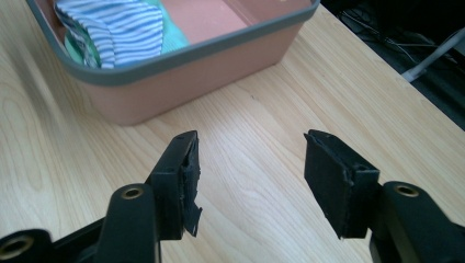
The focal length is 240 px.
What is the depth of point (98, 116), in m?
0.243
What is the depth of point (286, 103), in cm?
30.1
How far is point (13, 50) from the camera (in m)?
0.261
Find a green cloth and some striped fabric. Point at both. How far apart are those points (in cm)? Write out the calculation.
Green cloth: at (174, 39), depth ≈ 27.4 cm
Striped fabric: at (115, 26), depth ≈ 27.0 cm
Offset in the image plane ≈ 6.8 cm
Depth offset = 27.4 - 27.0 = 0.4 cm
Straight-line distance = sqrt(offset in the image plane^2 + depth offset^2) = sqrt(6.8^2 + 0.4^2) = 6.8 cm
